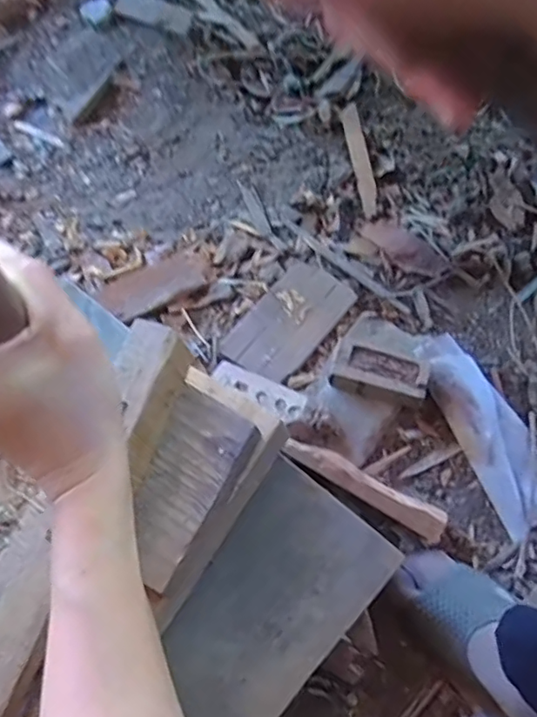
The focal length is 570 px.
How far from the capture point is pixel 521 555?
1.902ft

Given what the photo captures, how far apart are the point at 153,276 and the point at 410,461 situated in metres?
0.400

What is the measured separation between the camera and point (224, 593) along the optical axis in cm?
47.7

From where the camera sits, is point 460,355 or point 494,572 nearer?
point 494,572

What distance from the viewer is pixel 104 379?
0.816 ft

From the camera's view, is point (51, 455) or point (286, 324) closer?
point (51, 455)

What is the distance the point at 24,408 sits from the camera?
0.767 ft

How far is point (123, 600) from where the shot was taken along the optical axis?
23.3 cm

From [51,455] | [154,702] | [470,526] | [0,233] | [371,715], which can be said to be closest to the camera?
[154,702]

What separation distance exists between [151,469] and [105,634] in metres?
0.217

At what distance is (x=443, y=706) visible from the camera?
0.528 metres

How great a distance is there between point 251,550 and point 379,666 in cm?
19.6

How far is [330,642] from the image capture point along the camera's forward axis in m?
0.461

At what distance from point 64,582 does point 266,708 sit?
0.961ft

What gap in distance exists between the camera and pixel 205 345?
0.699m

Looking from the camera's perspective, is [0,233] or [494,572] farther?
[0,233]

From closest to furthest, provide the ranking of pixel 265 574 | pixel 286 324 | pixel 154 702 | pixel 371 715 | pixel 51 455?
pixel 154 702
pixel 51 455
pixel 265 574
pixel 371 715
pixel 286 324

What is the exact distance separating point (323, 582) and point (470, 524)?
213 millimetres

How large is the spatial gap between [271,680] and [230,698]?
3.6 centimetres

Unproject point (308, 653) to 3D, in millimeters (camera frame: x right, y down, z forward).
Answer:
(32, 237, 456)

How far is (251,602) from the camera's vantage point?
475mm

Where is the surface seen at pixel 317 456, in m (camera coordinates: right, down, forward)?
(0.050, 0.100, 0.581)

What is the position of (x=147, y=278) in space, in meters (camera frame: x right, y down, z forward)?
(-0.159, -0.105, 0.752)
